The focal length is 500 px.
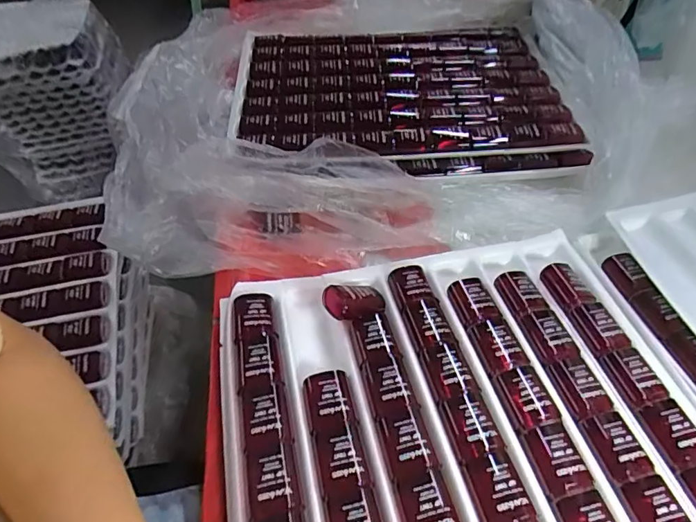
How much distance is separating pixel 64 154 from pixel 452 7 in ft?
4.59

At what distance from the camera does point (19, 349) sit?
0.31 metres

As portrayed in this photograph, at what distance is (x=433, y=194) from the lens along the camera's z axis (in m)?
0.48

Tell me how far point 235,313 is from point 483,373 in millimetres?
189

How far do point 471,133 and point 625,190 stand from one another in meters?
0.17

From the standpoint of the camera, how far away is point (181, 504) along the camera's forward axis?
1.355 ft

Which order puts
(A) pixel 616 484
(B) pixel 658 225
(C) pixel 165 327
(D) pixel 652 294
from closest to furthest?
(A) pixel 616 484, (D) pixel 652 294, (B) pixel 658 225, (C) pixel 165 327

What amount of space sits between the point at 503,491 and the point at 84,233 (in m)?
0.56

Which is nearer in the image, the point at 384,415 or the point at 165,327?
the point at 384,415

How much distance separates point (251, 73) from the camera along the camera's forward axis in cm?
65.6

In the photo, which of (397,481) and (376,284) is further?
(376,284)

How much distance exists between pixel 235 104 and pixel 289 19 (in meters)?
0.22

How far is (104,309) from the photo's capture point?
575 millimetres

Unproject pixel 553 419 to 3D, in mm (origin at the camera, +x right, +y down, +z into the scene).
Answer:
(132, 102, 316)

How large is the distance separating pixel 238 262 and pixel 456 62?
1.367ft

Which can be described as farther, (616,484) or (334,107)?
(334,107)

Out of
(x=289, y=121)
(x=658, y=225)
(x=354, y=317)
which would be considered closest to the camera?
(x=354, y=317)

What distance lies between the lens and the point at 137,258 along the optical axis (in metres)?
0.48

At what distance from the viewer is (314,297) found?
0.42 meters

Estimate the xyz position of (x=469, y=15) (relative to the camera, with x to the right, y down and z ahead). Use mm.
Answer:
(186, -376, 762)

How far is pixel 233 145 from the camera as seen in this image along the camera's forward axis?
44.4 centimetres

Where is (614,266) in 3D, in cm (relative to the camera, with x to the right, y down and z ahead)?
(24.6, 0.5, 45.0)

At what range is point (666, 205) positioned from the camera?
467 millimetres
